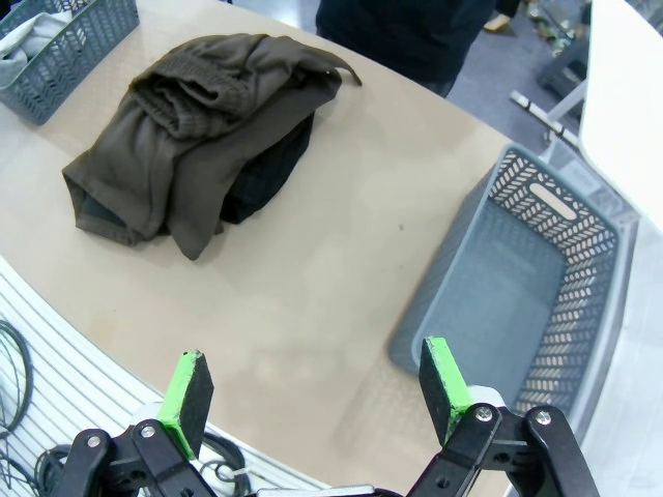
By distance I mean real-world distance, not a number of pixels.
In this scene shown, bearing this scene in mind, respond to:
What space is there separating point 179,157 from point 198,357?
31.0 centimetres

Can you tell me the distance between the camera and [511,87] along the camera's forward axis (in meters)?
1.792

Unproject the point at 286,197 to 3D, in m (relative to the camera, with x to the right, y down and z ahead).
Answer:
(-0.059, -0.076, 0.496)

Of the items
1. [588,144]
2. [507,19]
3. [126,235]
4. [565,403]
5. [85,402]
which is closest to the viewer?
[565,403]

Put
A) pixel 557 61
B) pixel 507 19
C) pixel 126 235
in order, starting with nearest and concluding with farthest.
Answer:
1. pixel 126 235
2. pixel 557 61
3. pixel 507 19

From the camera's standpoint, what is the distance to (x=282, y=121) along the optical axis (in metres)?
0.425

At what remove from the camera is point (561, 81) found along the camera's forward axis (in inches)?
68.54

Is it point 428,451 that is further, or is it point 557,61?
point 557,61

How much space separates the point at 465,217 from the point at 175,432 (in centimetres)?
40.2

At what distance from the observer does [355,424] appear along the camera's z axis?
1.415ft

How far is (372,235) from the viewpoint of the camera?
1.631ft

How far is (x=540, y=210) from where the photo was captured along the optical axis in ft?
1.585

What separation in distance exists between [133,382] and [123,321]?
176 millimetres

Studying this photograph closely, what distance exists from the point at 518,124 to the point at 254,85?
1761 mm

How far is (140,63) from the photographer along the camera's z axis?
1.742 ft

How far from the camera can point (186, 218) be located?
39.4cm

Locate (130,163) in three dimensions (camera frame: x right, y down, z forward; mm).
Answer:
(-225, -102, 374)

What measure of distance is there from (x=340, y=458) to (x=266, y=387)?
127mm

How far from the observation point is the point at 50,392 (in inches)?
19.79

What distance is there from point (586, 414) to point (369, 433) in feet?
2.429

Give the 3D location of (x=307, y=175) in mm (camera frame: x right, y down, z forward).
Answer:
(-32, -108, 508)

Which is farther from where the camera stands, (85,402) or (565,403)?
(85,402)
